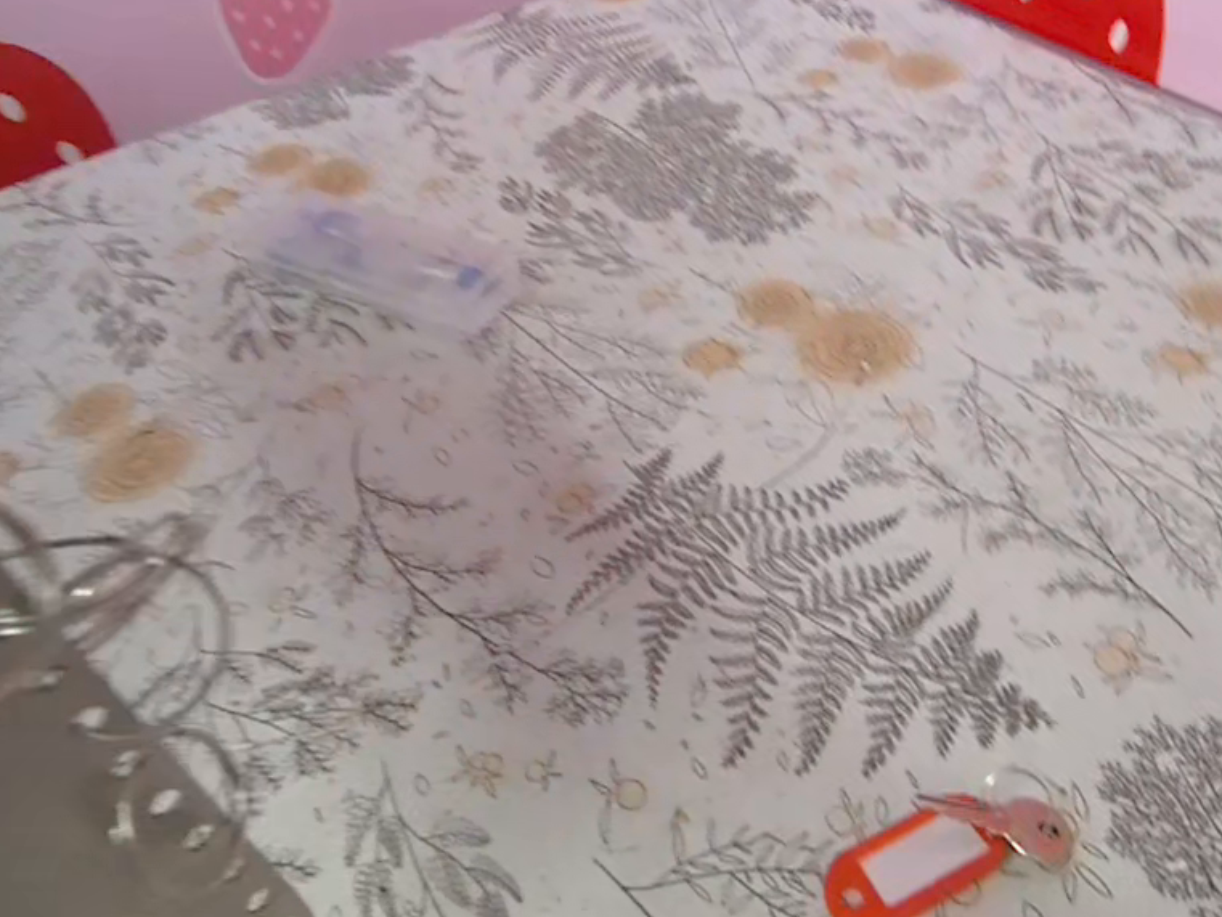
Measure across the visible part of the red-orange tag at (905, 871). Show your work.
True size ~ 4.2 cm
Endpoints: (829, 913), (980, 830)
Size in pixels = sqrt((980 - 829)**2 + (913 - 830)**2) = 172 px
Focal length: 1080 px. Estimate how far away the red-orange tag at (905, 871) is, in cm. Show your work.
Depth = focal length * true size / size in pixels = 1080 * 4.2 / 172 = 26.4 cm
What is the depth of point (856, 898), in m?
0.264
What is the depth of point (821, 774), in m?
0.289
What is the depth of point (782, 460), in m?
0.374
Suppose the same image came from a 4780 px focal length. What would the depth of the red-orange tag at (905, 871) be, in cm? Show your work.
Depth = focal length * true size / size in pixels = 4780 * 4.2 / 172 = 116.7 cm
